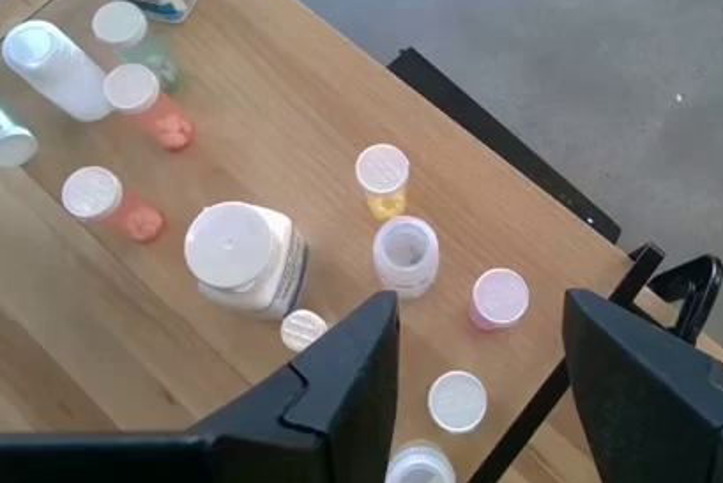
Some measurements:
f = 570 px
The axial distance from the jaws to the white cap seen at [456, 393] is 0.152 m.
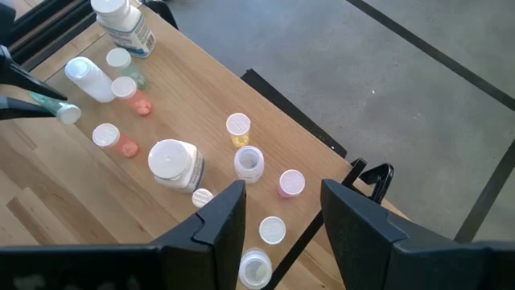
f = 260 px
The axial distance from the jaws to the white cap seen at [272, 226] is 0.153 m.
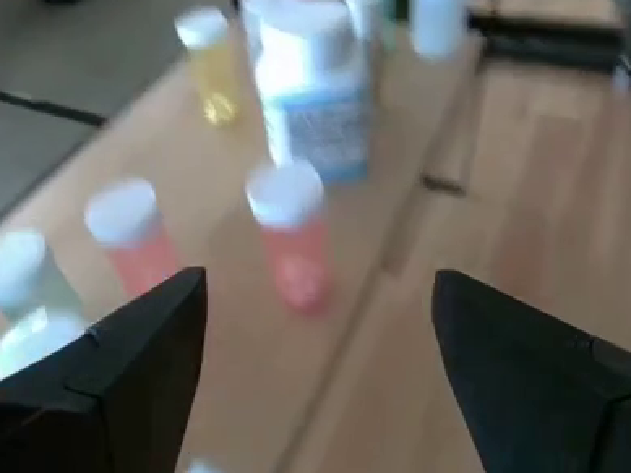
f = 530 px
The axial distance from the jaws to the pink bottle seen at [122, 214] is 0.076 m.
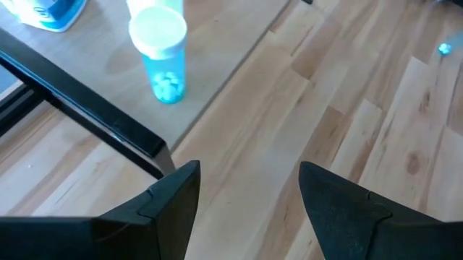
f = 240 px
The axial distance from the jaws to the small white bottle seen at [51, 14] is 0.075 m.
